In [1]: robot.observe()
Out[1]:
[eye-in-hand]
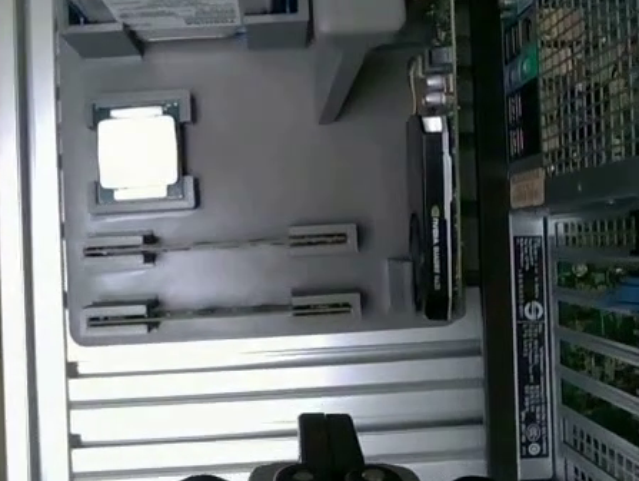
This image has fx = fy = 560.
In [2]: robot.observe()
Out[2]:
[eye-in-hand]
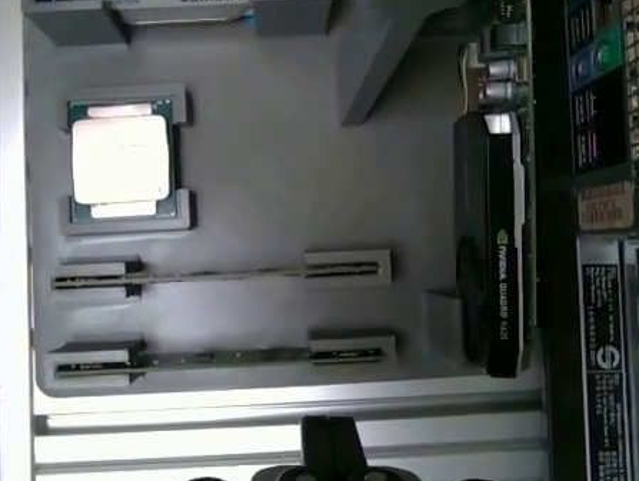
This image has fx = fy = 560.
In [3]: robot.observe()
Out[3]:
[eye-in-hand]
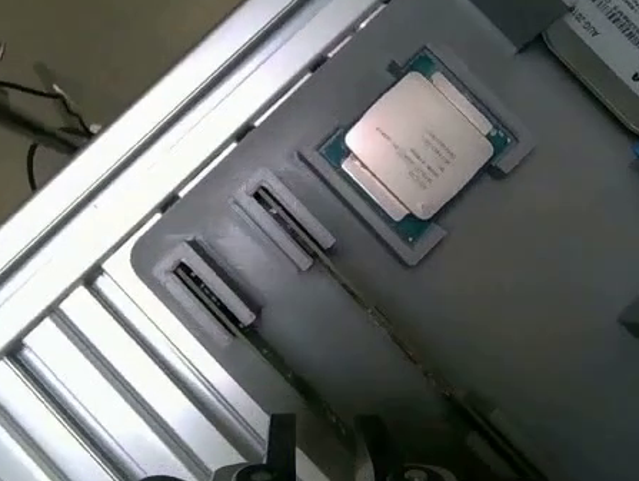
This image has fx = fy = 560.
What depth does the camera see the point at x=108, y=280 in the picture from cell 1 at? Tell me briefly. Close to 30.6 centimetres.
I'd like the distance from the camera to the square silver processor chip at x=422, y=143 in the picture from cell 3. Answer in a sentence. It's about 19.7 centimetres away.
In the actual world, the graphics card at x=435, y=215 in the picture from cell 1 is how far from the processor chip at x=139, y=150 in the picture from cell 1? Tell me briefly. Roughly 15.8 centimetres in a straight line.
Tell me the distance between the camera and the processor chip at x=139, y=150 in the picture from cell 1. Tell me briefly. About 29.3 centimetres from the camera.
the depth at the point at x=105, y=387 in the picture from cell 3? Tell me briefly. Around 21.0 centimetres.
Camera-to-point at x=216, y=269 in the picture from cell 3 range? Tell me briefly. Maybe 19.0 centimetres.
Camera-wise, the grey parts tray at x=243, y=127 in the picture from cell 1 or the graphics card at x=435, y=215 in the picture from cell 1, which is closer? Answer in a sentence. That's the graphics card.
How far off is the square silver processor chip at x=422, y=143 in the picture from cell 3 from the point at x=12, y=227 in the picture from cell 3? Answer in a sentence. I get 15.5 centimetres.
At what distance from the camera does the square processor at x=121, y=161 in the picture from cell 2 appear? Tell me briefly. Approximately 23.8 centimetres.
